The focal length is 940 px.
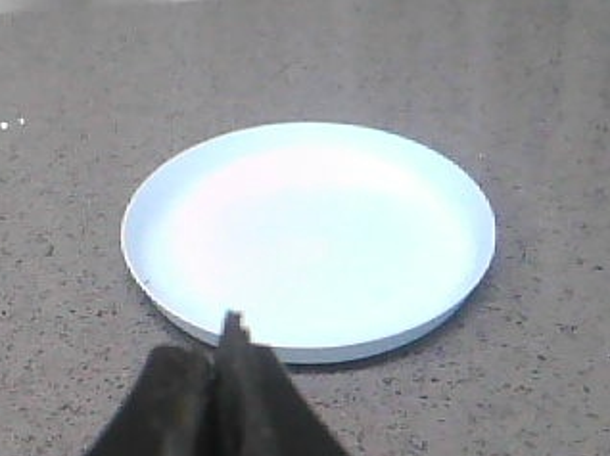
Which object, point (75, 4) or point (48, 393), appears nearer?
point (48, 393)

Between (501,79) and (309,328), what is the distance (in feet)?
0.87

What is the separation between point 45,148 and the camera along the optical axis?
0.57 m

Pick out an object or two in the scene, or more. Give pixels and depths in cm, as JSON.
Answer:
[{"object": "bare plate", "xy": [309, 240], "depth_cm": 48.9}]

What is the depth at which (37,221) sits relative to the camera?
50.6 cm

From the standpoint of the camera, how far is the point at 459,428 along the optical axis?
391mm

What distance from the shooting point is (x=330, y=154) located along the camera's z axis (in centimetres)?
53.8

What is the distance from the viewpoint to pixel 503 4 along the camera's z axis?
2.344 ft

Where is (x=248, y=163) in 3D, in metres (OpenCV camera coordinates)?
(-0.032, -0.037, 0.534)

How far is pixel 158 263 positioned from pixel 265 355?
358mm

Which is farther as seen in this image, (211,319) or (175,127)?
(175,127)

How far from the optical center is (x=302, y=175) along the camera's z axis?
0.53 meters

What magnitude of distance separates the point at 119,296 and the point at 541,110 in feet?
0.95

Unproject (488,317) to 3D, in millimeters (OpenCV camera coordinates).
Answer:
(83, 41, 444)

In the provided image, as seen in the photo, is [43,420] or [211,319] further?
[211,319]

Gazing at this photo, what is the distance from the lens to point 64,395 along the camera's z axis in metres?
0.40

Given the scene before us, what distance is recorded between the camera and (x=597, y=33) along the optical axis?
2.206ft

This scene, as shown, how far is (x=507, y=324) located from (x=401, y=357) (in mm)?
53
